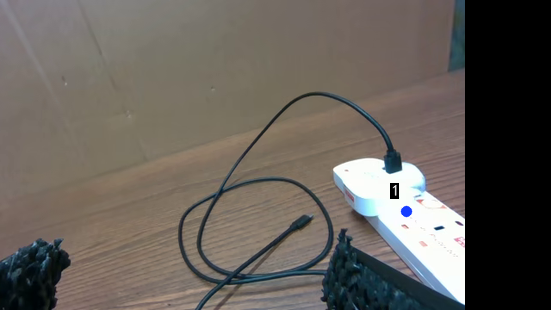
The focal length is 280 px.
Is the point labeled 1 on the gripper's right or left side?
right
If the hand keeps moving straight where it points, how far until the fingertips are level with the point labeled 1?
15.5 cm
